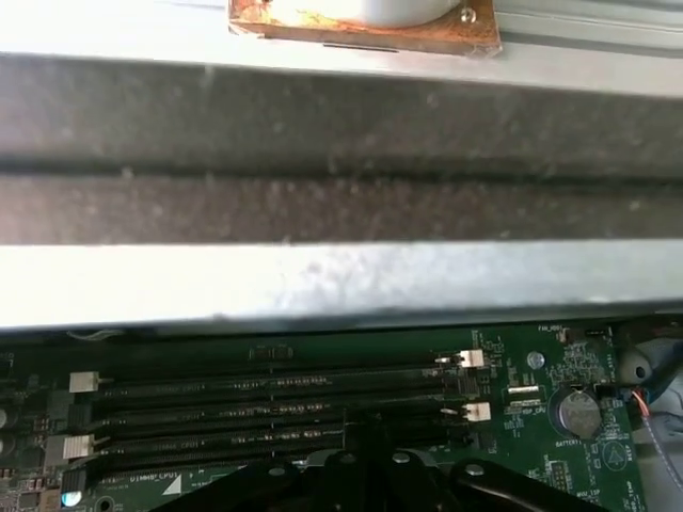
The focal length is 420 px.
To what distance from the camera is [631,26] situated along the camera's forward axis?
0.944 ft

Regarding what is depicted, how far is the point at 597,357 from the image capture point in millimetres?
199

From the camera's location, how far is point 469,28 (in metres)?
0.248

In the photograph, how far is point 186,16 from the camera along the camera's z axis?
226mm

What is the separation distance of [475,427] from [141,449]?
0.129m

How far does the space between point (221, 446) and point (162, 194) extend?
153 mm

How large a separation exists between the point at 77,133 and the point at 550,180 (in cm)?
3.5

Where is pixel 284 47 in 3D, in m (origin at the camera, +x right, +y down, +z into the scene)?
(-0.032, -0.117, 0.231)

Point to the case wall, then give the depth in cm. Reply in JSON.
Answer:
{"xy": [342, 277], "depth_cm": 3.1}

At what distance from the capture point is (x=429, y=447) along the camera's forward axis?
0.169 meters

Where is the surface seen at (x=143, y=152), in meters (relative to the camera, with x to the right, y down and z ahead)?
(-0.013, -0.007, 0.028)

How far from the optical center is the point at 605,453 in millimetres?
188

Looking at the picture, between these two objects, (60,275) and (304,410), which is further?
(304,410)

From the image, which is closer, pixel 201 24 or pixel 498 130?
pixel 498 130

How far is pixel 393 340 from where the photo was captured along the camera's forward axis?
173 millimetres

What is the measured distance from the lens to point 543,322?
0.194 meters

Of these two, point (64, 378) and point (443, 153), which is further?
point (64, 378)

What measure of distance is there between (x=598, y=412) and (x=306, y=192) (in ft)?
0.678
